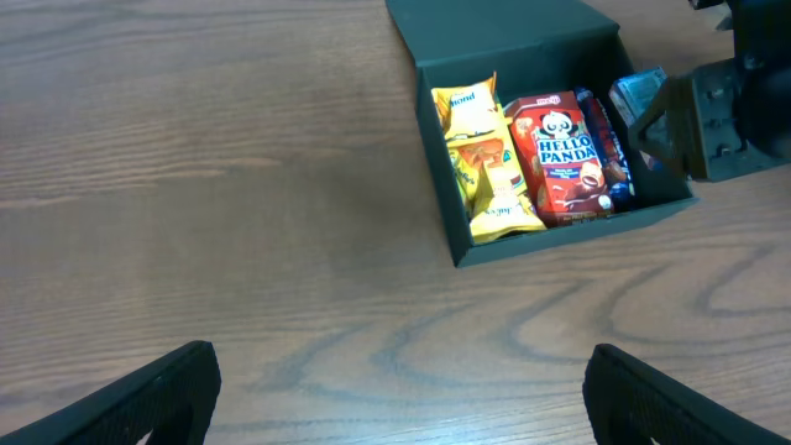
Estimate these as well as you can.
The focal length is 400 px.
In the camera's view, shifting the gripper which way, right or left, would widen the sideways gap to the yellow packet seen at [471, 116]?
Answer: left
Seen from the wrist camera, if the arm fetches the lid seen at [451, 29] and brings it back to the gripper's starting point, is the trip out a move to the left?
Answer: no
